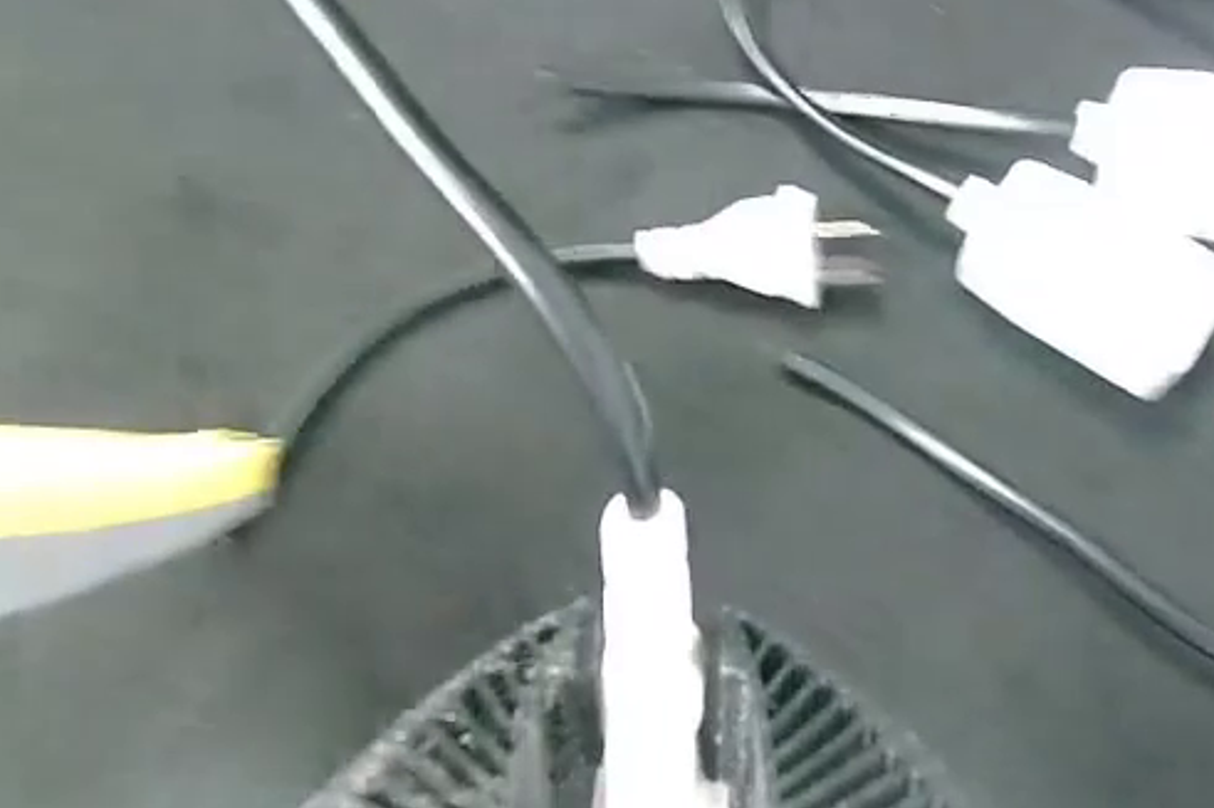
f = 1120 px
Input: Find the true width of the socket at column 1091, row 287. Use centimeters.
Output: Just about 3.4 centimeters.
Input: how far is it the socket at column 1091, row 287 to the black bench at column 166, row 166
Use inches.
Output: ~9.2 inches
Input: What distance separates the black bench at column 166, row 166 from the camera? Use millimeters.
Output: That's 294 millimeters.
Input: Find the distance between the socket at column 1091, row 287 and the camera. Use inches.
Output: 9.5 inches or so.
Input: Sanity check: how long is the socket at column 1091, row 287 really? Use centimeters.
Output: I'd guess 6.5 centimeters.
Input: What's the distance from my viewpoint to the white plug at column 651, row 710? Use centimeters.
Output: I'd say 12.4 centimeters.
